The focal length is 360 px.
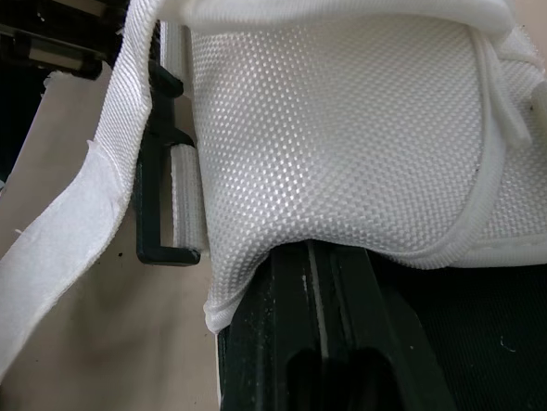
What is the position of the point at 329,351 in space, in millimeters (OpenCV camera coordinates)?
(9, 22, 55)

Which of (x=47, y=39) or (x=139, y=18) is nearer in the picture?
(x=139, y=18)

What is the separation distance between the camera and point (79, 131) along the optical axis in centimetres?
17.7

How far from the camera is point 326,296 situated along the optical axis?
6.1cm

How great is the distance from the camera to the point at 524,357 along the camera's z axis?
0.281ft

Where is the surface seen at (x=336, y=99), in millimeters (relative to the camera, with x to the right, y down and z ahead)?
(13, -22, 73)

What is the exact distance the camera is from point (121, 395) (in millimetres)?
110

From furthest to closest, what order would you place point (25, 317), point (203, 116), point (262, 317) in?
point (25, 317) → point (203, 116) → point (262, 317)

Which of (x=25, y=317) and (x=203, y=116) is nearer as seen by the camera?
(x=203, y=116)

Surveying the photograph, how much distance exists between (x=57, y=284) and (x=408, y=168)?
0.322 ft

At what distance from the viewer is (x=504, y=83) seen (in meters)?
0.08

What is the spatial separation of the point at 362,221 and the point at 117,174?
0.06 meters

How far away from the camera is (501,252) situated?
0.08 m

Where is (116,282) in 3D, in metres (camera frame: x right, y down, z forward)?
(-0.056, 0.028, 0.130)

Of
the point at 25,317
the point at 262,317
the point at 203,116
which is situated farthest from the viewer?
the point at 25,317

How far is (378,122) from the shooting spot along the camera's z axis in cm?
7.3

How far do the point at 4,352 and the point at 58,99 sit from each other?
0.14 meters

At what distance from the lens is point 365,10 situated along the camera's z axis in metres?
0.07

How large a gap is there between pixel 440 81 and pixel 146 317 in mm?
111

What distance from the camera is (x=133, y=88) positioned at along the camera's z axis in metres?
0.08

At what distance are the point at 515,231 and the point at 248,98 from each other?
0.06m

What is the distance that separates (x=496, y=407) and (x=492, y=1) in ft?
0.30

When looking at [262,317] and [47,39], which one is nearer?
[262,317]
